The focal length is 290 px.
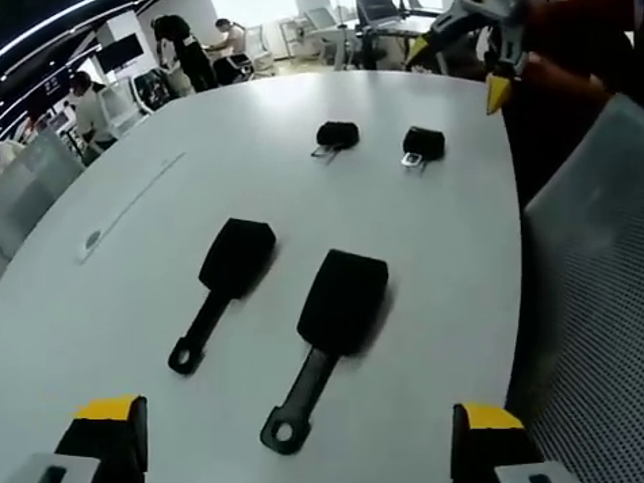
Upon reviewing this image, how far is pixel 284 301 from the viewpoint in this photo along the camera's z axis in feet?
0.781

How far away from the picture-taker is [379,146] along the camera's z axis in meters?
0.364

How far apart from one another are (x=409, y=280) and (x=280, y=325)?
0.112 m

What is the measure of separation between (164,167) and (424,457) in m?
0.571

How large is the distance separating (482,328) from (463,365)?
0.114 feet

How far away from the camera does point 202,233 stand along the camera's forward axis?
1.040 ft

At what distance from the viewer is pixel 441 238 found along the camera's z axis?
0.251 metres

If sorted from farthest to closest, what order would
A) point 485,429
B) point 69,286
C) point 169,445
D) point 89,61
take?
1. point 89,61
2. point 69,286
3. point 169,445
4. point 485,429

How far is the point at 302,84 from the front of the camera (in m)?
0.606

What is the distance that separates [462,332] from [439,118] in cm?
34.5

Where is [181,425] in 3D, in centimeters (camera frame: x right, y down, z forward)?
(-11.0, 14.7, 17.4)

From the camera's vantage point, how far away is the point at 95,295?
11.34 inches

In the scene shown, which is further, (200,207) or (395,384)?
(200,207)

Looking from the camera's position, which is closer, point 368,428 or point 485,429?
point 485,429

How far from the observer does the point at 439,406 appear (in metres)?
0.160

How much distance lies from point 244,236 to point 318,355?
5.06 inches

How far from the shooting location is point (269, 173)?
14.50 inches

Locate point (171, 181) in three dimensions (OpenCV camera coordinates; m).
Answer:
(-0.248, -0.104, 0.421)

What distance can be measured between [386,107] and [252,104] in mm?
303

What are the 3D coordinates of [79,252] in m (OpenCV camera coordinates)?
(-0.421, 0.010, 0.366)

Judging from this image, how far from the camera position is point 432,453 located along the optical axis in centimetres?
13.9

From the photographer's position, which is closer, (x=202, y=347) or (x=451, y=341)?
(x=451, y=341)

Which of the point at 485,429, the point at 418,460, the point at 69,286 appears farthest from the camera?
the point at 69,286
